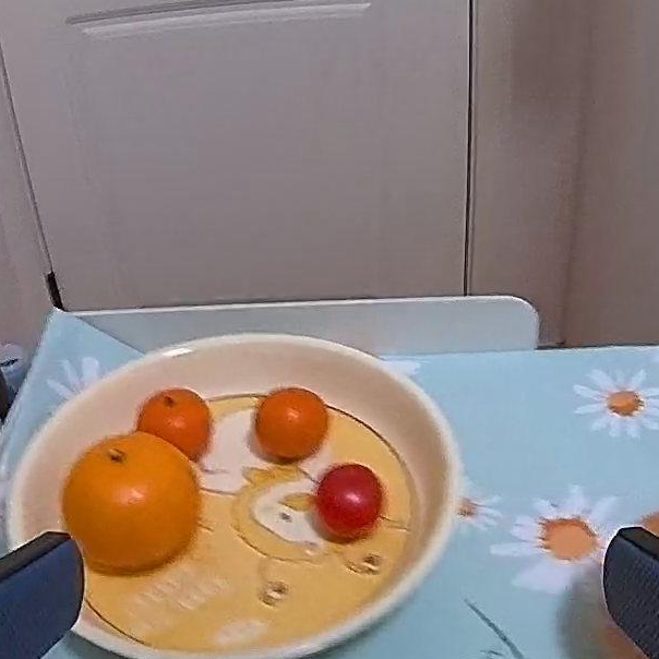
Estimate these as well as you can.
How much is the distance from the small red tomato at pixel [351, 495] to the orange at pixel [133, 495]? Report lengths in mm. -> 92 mm
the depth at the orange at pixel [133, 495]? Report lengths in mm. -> 320 mm
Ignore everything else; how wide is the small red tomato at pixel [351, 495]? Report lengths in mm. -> 29 mm
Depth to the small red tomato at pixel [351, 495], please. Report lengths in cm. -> 34.4 cm
